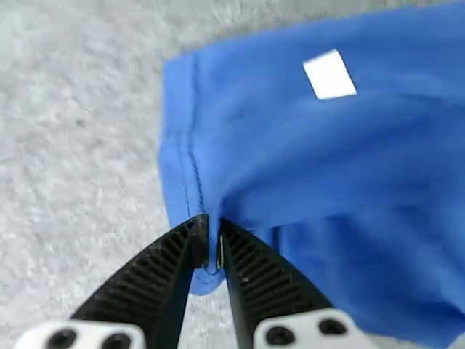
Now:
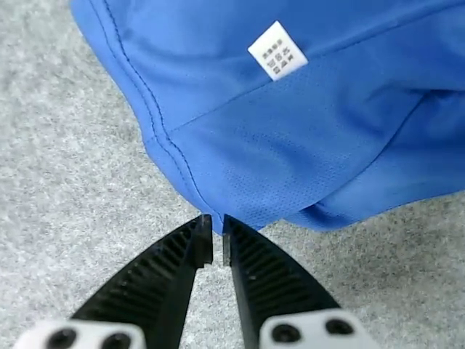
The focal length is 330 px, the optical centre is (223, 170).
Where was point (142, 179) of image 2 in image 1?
hidden
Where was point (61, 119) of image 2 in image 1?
[129, 185]
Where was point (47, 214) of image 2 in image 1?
[90, 254]
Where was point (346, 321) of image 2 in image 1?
on the gripper
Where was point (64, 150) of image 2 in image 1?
[123, 208]
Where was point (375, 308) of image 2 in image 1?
out of view
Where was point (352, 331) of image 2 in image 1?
on the gripper
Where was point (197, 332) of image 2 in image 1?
out of view
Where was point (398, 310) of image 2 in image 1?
out of view
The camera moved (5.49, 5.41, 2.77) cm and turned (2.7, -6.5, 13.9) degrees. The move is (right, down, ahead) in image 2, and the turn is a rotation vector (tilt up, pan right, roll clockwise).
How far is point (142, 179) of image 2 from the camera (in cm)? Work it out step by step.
In image 1: hidden, so can't triangulate
Depth ≈ 17.9 cm
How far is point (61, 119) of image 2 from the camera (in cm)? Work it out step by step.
In image 1: (129, 185)
Lens distortion: small
Without the rotation = (129, 185) rotated by (-2.7, 6.5, -13.9) degrees = (176, 217)
Disparity in x = 176 - 61 = 115 px
Pixels from centre = 176 - 223 = -47 px
Depth = (focal length × move right - pixels from centre × move ahead) / disparity = (330 × 5.49 - (-47) × 2.77) / 115 = (1811.7 - (-130.19)) / 115 = 1941.89 / 115 = 16.9 cm
